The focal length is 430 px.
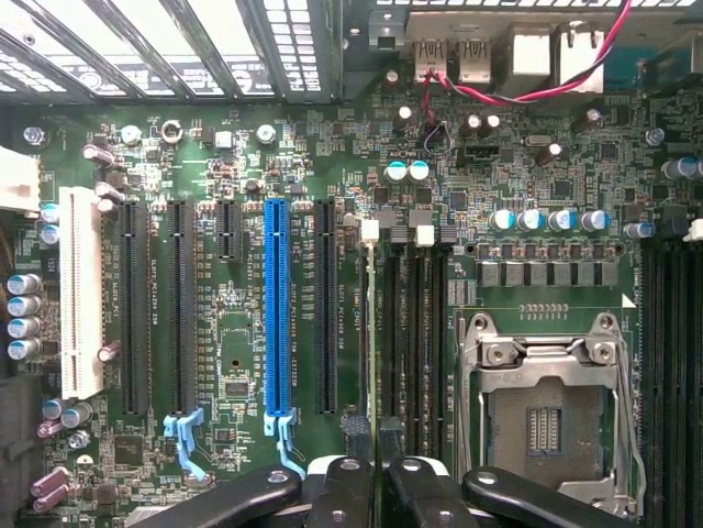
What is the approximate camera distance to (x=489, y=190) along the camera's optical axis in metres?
0.187

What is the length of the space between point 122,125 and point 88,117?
0.015 metres

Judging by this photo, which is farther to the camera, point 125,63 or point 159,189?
point 159,189

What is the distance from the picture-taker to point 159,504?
0.612ft

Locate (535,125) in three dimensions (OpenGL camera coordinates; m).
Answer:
(0.080, 0.062, -0.187)

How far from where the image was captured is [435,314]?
0.184 m

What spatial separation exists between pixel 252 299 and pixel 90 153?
0.088 metres

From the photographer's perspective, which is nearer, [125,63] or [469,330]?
[125,63]

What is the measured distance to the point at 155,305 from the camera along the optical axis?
7.25 inches

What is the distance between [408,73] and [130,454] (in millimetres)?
202

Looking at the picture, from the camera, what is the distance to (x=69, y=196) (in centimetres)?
17.0

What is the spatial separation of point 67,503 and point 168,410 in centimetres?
6.0

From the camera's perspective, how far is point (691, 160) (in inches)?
7.07

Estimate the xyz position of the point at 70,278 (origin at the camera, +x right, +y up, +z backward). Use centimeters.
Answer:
(-11.3, -0.4, -17.2)

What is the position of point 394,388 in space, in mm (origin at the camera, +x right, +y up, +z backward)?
(19, -51, -185)

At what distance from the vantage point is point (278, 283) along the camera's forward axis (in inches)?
7.13

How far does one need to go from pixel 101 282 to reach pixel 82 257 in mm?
13

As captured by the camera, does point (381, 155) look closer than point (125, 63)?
No

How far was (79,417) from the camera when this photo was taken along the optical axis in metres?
0.179

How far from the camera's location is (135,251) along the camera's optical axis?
0.585 feet

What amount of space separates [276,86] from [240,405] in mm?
133
